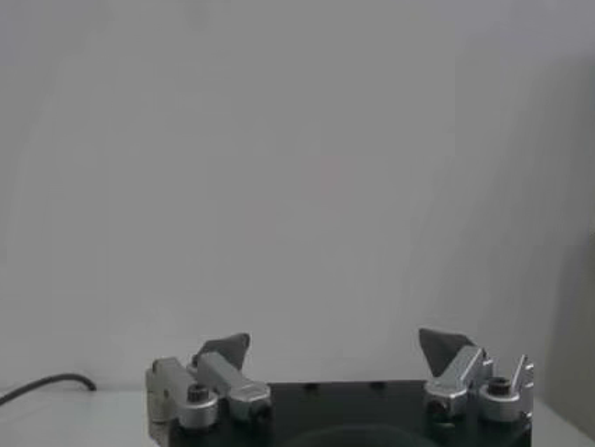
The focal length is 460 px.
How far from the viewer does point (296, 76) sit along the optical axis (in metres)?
0.54

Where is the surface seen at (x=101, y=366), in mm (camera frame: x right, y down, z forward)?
(-226, 165, 538)

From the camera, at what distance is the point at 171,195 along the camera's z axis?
53.3cm

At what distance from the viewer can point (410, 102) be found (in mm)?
546

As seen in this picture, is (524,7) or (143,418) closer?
(143,418)

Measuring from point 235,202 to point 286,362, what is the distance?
0.655 feet

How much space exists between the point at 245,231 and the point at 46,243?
0.722 ft

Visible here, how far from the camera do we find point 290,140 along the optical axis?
53.8 cm

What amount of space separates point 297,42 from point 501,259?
1.183 feet

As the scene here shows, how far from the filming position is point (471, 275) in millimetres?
564

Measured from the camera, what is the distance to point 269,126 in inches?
21.09

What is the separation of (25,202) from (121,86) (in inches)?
6.51

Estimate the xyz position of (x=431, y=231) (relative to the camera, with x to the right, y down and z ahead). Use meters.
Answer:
(0.165, 0.010, 0.557)

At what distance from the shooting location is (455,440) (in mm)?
130

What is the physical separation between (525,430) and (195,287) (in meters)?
0.45

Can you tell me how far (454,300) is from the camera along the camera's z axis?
56.4 centimetres

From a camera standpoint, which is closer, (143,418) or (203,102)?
(143,418)

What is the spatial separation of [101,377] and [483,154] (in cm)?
52.6

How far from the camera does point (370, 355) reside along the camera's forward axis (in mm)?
559

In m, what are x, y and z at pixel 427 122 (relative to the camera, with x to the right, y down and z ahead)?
(0.156, -0.120, 0.549)
